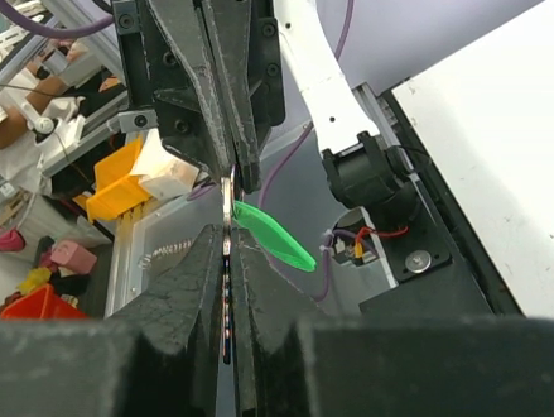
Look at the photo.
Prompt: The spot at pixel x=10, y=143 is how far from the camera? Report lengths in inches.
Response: 57.0in.

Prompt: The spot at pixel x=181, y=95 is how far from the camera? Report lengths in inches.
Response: 8.1in.

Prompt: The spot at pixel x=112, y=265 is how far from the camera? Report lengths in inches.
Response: 38.0in.

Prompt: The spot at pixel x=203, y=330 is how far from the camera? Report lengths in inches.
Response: 3.2in.

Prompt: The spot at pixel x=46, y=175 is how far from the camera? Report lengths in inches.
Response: 57.3in.

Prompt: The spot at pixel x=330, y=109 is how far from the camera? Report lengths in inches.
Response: 21.9in.

